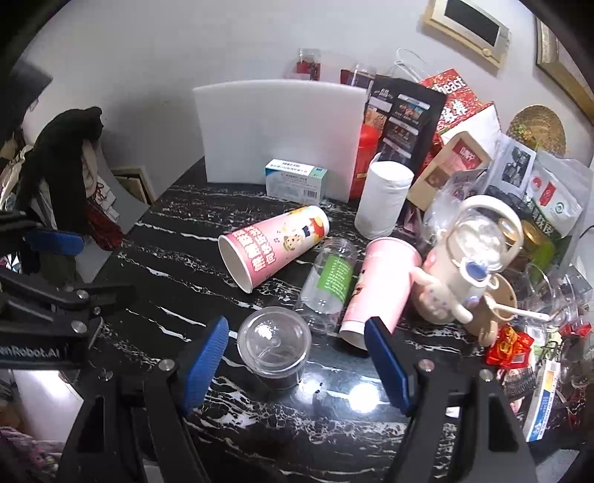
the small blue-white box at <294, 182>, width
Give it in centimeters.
roughly 8.3 cm
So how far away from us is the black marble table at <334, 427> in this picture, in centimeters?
I'd estimate 21.5 cm.
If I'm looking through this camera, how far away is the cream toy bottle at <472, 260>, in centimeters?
Close to 19.2 cm.
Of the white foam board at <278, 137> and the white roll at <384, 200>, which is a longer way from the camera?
I'd go with the white foam board.
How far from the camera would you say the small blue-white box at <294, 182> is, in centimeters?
It's roughly 44.0 cm from the lens.
